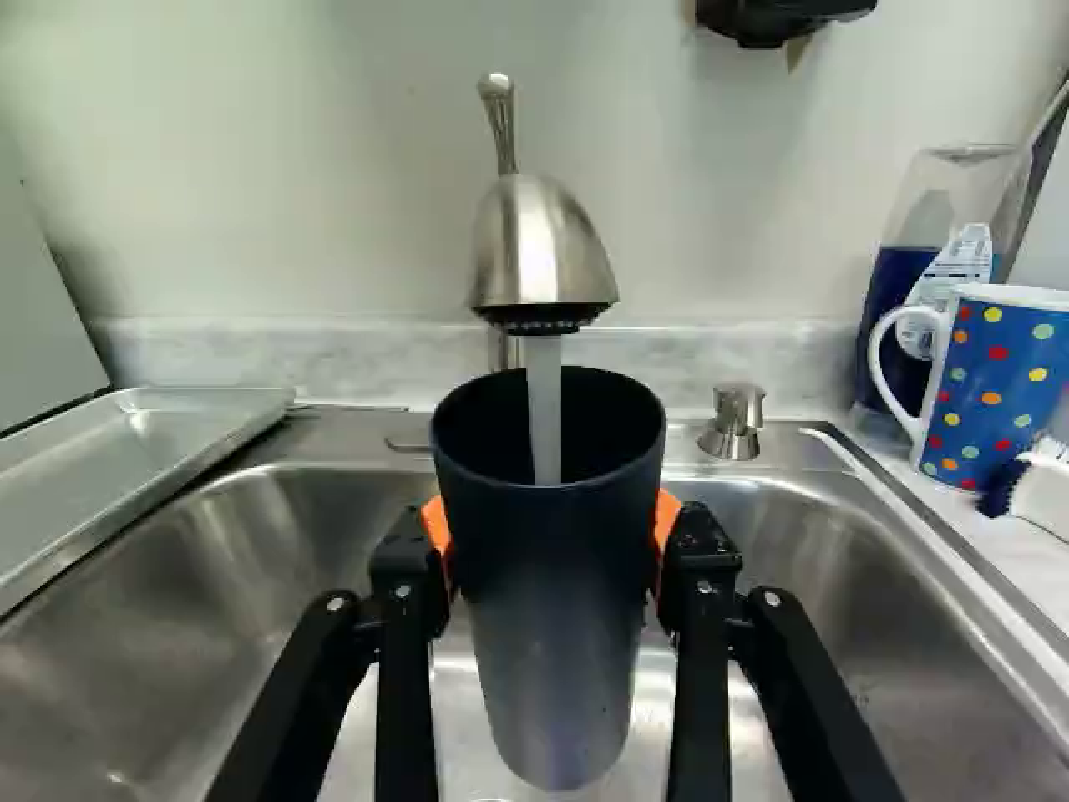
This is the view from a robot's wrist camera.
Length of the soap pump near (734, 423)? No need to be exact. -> around 66 millimetres
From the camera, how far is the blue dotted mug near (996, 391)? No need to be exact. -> 274 millimetres or so.
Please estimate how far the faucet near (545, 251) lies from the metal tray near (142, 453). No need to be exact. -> Close to 484 millimetres.
